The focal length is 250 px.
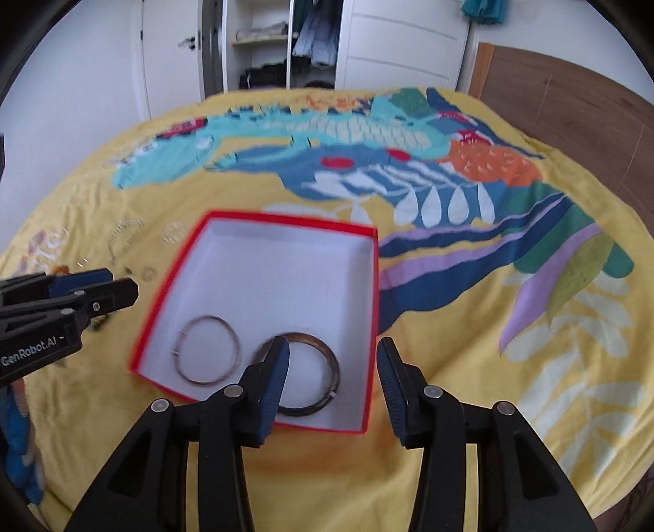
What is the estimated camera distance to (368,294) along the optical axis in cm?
24.8

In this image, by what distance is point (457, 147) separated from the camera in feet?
1.650

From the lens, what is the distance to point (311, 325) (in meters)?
0.234

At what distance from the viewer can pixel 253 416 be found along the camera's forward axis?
0.068 meters

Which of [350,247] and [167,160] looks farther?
[167,160]

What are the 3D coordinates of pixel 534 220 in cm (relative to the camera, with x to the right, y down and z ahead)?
(32.4, -9.5, 30.1)

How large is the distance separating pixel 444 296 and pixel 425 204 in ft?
0.559

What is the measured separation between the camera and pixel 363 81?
3.649ft

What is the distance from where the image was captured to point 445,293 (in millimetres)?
258

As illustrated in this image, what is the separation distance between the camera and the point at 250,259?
0.912 feet

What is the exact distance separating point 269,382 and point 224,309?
17.6 centimetres

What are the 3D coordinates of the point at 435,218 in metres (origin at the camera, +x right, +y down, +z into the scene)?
(0.150, -0.088, 0.339)

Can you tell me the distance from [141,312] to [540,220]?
1.855 ft

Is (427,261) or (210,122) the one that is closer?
(427,261)

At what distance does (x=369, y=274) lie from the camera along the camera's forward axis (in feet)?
0.856

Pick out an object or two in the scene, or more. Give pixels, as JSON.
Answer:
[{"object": "red box", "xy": [370, 327]}, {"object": "dark bangle", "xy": [311, 374]}, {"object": "thin silver bangle", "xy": [207, 348]}]

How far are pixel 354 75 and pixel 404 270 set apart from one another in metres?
1.406

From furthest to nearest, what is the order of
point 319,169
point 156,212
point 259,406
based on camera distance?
point 319,169, point 156,212, point 259,406
